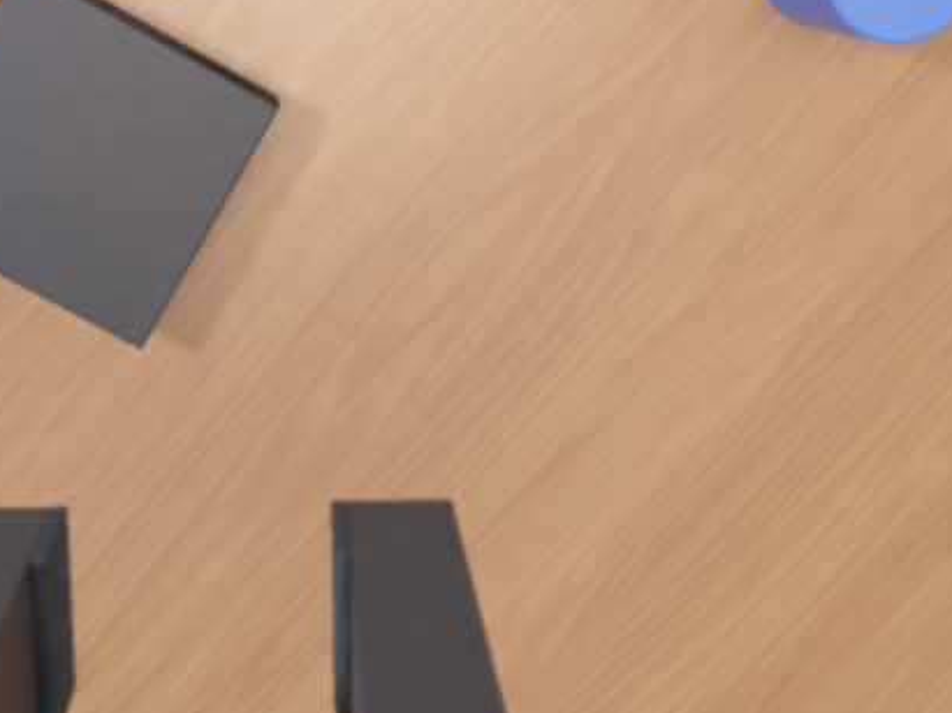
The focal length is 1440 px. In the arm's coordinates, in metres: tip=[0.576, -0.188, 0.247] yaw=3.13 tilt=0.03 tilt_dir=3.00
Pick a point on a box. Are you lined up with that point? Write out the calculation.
Box: at (82, 153)
Going straight down, the gripper lands at: (242, 168)
Offset right in the image ≈ -0.044 m
Offset up in the image ≈ 0.009 m
Image right, in the arm's axes = (cos(yaw), sin(yaw)) = (cos(3.13), sin(3.13)) = (-1.000, 0.012)
Image up, in the arm's axes = (-sin(yaw), cos(yaw)) = (-0.012, -1.000)
Move = offset right × image right + offset up × image up = -0.044 × (-1.000, 0.012) + 0.009 × (-0.012, -1.000) = (0.044, -0.010) m
Target = tip + move = (0.576, -0.188) + (0.044, -0.010) = (0.620, -0.198) m
Distance to move = √(0.044² + (-0.010)²) = 0.045 m
Lined up (within 0.02 m)? 0.045 ≥ 0.02, so no
